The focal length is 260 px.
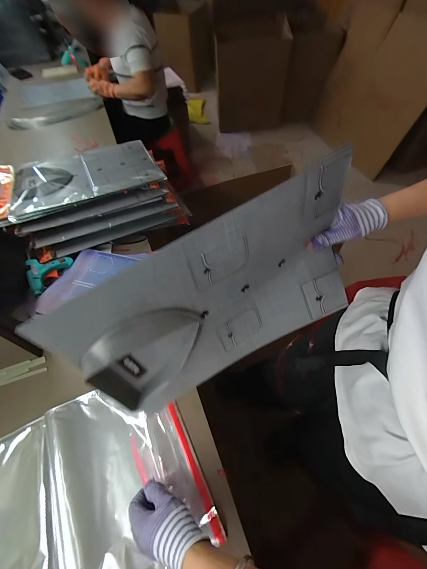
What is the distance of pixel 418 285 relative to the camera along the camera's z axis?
0.776 feet

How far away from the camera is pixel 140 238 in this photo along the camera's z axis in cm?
77.2

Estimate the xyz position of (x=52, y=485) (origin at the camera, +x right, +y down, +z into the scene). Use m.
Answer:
(-0.267, 0.334, 0.429)

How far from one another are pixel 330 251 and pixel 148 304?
0.28 m

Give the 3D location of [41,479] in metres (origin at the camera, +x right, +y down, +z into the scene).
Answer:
(-0.289, 0.328, 0.436)

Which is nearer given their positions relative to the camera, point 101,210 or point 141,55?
point 101,210

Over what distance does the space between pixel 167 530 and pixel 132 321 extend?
0.893 feet

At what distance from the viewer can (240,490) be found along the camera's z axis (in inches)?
33.57

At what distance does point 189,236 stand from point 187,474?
0.45m

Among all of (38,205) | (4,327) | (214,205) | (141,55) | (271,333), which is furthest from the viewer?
(141,55)

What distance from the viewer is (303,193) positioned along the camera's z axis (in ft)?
0.97

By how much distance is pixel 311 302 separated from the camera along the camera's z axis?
0.44 metres

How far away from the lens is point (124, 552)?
0.38 metres

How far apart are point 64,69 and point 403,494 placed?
2.81m

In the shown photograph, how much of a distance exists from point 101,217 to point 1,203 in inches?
9.69

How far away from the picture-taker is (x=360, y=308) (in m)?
0.41

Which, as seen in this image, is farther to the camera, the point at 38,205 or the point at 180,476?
the point at 38,205

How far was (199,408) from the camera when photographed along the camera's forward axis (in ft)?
1.64

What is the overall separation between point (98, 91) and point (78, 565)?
6.595 feet

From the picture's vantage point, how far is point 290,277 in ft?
1.34

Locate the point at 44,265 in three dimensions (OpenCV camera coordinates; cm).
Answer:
(-43.9, -4.8, 67.2)

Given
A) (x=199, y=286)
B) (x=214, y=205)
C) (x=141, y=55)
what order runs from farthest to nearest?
1. (x=141, y=55)
2. (x=214, y=205)
3. (x=199, y=286)

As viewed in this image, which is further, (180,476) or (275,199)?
(180,476)
